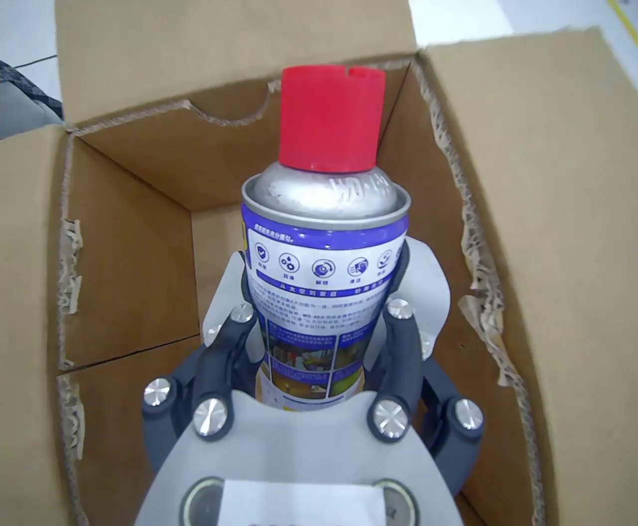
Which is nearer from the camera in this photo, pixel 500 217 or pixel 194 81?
pixel 500 217

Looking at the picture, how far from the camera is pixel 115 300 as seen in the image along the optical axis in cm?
15.8

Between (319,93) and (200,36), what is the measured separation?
0.439ft

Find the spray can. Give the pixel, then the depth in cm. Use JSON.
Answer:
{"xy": [323, 233], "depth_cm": 6.7}

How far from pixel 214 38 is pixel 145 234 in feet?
0.507

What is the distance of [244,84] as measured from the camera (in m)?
0.138

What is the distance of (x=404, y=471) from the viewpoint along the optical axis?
0.154ft

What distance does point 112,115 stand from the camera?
0.461ft

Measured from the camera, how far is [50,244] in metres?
0.125

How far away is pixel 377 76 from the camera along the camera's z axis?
6.3cm

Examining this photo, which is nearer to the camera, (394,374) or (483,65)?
(394,374)

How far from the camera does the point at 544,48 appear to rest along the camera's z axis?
0.120m

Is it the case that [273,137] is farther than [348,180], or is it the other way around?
[273,137]

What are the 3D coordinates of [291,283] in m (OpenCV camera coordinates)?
(-0.007, 0.009, 0.076)

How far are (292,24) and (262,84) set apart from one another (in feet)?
0.131

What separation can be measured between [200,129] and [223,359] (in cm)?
15.9

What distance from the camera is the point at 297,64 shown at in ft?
0.442

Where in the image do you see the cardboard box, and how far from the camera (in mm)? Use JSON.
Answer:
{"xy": [527, 210], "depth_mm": 107}

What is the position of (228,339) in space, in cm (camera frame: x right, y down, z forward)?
(-2.8, 2.8, 7.9)
